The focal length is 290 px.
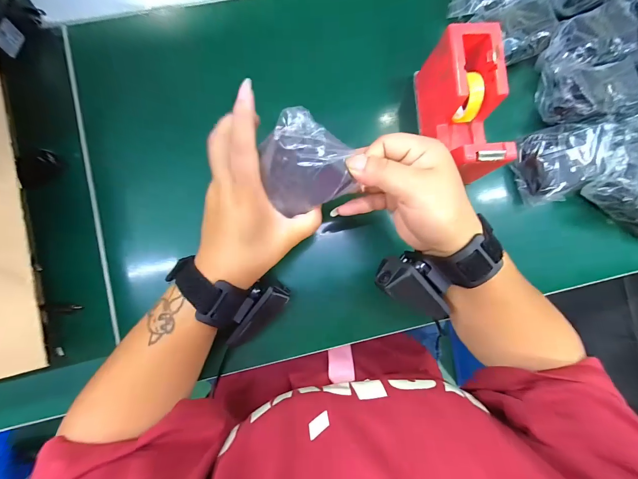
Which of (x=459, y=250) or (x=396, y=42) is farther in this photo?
(x=396, y=42)

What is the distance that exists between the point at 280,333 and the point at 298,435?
115 mm

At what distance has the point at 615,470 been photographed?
172 millimetres

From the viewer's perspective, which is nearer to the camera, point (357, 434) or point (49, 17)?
point (357, 434)

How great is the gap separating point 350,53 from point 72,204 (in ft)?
1.19

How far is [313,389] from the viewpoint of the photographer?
241mm

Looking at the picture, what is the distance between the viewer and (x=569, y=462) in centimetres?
18.0

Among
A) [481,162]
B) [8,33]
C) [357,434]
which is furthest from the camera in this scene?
[8,33]

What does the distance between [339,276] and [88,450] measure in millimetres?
245

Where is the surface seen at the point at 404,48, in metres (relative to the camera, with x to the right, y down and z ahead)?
(0.107, -0.240, 0.358)

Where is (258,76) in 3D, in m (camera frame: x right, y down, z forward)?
(-0.076, -0.203, 0.357)

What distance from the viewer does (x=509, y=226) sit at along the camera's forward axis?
420mm

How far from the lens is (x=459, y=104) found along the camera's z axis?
0.829 ft

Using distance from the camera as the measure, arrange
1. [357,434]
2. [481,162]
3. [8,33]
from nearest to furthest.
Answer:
1. [357,434]
2. [481,162]
3. [8,33]

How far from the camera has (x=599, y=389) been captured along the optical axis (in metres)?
0.23

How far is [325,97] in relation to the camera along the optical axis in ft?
1.26

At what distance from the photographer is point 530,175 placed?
30.7 centimetres

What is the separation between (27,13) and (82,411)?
384 mm

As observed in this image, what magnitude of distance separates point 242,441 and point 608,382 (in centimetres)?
29.6

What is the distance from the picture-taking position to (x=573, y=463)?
0.18 m

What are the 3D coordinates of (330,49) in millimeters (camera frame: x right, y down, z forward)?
(15, -245, 368)

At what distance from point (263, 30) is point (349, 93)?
0.13 metres
